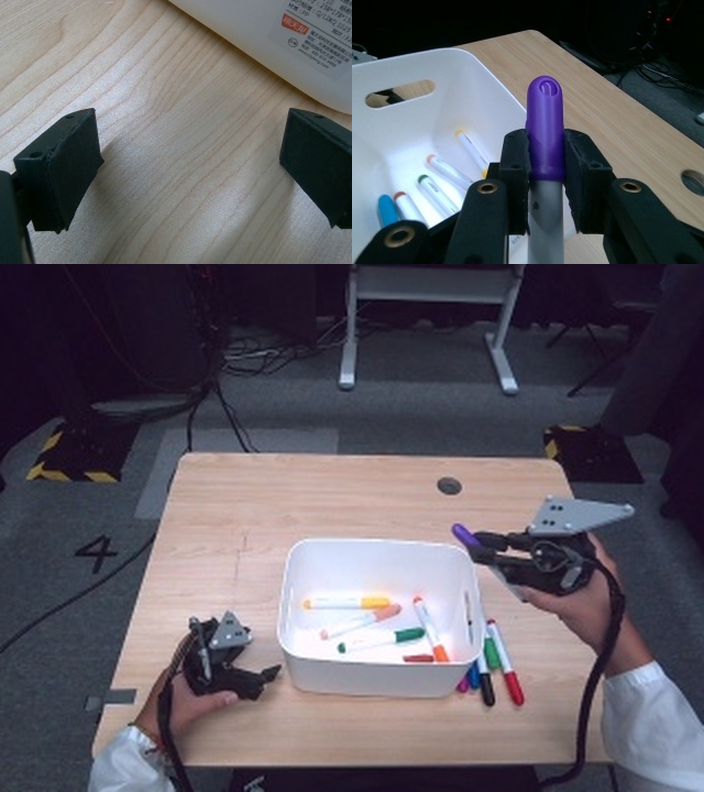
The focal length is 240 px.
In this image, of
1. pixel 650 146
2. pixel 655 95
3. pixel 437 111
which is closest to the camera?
pixel 437 111

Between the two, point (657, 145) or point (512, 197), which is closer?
point (512, 197)

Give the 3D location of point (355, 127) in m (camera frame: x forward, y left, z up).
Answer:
(0.286, 0.209, 0.006)

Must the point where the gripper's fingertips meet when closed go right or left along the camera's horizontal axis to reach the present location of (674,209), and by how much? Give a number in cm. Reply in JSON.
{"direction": "right", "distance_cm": 20.4}

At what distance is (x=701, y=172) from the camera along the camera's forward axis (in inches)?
15.62

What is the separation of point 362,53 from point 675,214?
1.582ft

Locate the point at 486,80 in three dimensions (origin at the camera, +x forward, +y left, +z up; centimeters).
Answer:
(27.9, 4.8, 6.0)

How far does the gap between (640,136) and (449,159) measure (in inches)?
13.20

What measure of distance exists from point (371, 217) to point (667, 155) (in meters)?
0.45

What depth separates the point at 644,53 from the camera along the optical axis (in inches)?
71.39

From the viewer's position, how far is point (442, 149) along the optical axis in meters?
0.36

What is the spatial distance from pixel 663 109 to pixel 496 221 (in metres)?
1.75

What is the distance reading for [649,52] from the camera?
1.86 metres

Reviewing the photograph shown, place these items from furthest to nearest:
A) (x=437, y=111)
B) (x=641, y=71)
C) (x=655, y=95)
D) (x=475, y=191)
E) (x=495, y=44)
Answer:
(x=641, y=71) > (x=655, y=95) > (x=495, y=44) > (x=437, y=111) > (x=475, y=191)

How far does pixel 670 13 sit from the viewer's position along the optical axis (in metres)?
1.71

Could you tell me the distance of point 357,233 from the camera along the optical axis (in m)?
0.23

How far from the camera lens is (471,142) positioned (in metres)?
0.36

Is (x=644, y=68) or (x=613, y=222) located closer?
(x=613, y=222)

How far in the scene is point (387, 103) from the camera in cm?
39.6

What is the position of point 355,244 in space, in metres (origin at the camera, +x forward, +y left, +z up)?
(0.219, 0.160, -0.105)

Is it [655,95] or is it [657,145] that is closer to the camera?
[657,145]

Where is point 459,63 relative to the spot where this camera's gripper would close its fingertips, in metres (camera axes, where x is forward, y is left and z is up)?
(0.190, 0.095, 0.094)

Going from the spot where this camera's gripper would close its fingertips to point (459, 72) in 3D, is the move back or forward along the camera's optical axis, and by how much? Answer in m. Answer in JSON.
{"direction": "forward", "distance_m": 0.200}

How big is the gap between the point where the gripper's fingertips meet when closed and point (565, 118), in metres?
0.34

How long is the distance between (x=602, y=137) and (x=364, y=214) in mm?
363

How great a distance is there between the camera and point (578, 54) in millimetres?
1681

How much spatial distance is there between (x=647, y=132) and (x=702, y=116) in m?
1.36
